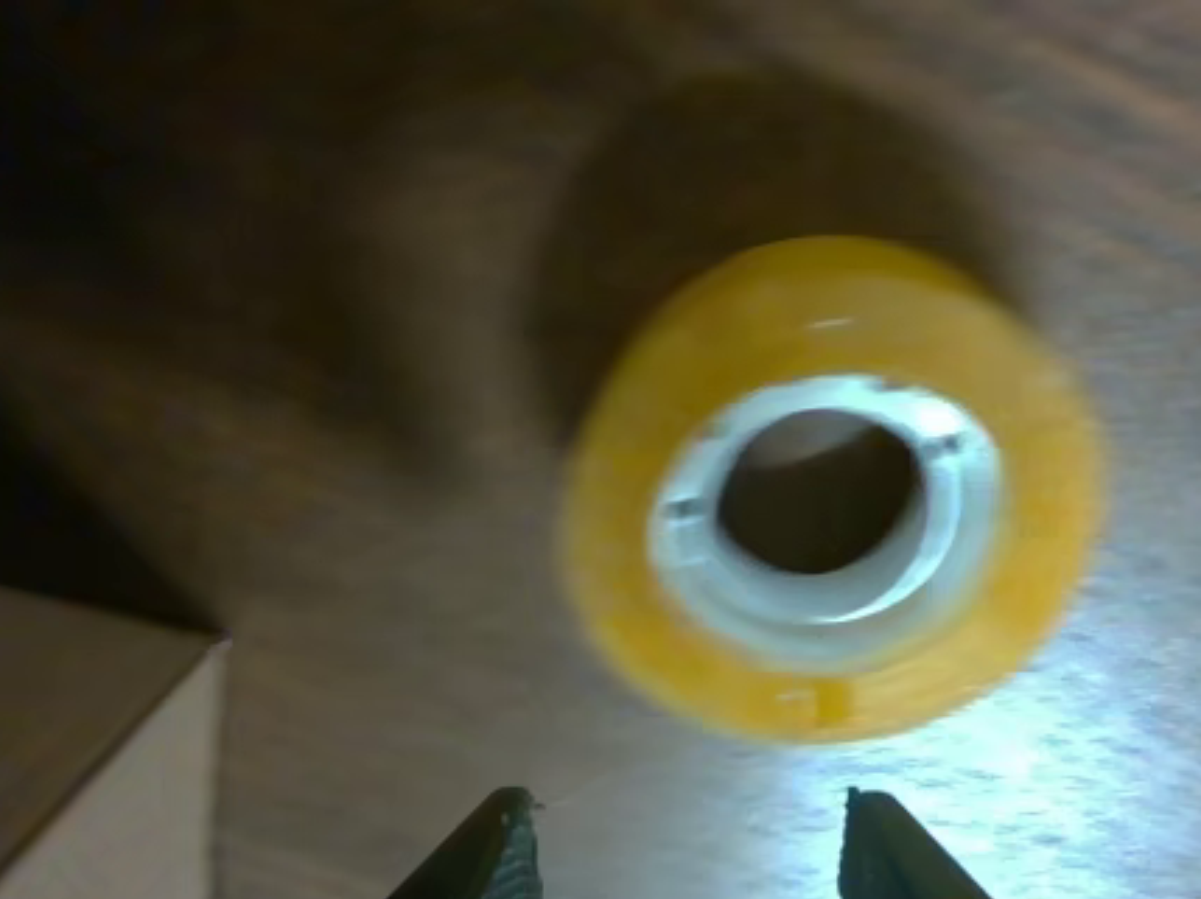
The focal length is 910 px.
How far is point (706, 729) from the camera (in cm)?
13.1
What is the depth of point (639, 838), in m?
0.141
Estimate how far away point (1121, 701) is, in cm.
12.6
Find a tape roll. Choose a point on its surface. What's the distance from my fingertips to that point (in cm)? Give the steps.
Where the fingertips would meet: at (692, 834), depth ≈ 9.5 cm
Tape roll: at (830, 323), depth ≈ 9.5 cm
Forward = object depth − fingertip depth = 9.5 − 9.5 = 0.0 cm
Right of the fingertips ≈ 1.4 cm
Down from the fingertips ≈ -5.3 cm
Distance = √(forward² + right² + down²) = √(0.0² + 1.4² + (-5.3)²) = 5.5 cm
